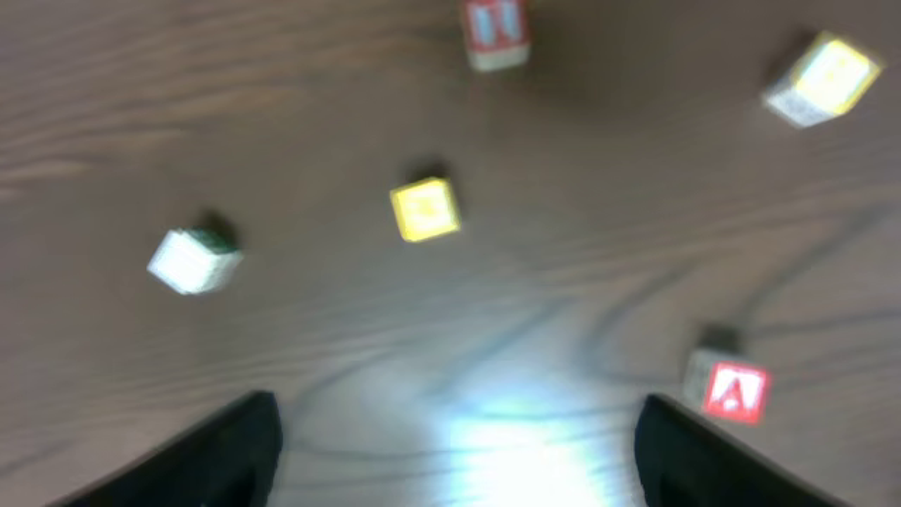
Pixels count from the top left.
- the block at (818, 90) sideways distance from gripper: 19.3 cm to the right
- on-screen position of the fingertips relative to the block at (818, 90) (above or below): below
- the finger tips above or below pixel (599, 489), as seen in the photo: above
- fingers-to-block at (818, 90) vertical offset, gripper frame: 4.5 cm up
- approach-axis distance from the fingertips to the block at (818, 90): 18.3 cm
